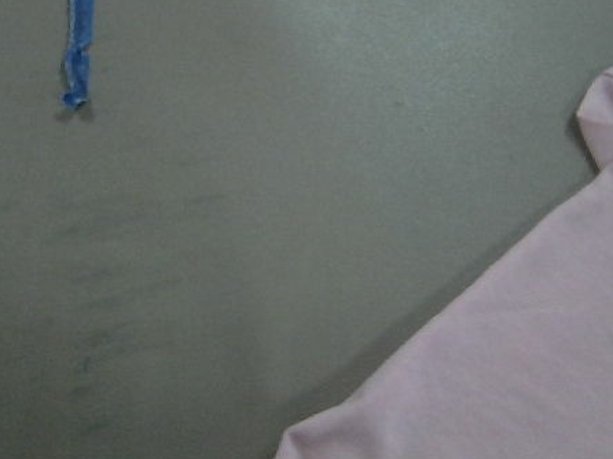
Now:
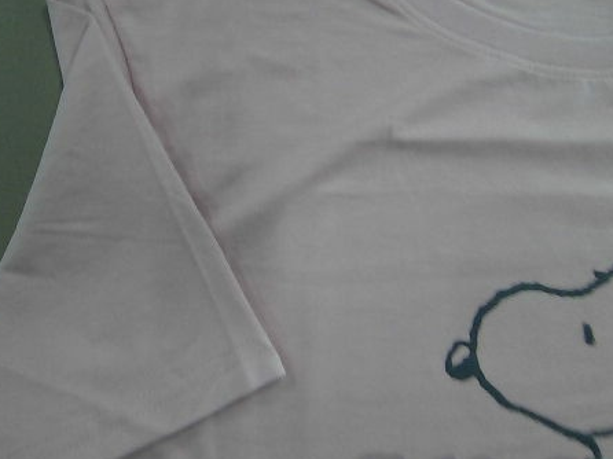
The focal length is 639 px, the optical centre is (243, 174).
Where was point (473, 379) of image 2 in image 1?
out of view
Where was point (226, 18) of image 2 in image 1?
out of view
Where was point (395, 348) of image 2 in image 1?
out of view
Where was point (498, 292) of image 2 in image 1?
out of view
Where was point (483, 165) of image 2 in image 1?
out of view
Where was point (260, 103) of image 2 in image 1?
out of view
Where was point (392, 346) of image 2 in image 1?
out of view
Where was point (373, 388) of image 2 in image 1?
out of view
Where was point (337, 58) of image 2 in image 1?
out of view
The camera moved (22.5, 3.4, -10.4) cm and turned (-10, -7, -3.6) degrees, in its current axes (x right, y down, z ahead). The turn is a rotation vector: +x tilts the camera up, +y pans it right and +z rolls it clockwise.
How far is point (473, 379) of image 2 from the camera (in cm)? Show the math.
In image 1: out of view, so can't triangulate
Depth ≈ 25.7 cm
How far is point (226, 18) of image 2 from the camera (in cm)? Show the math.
In image 1: out of view, so can't triangulate
Depth ≈ 29.5 cm
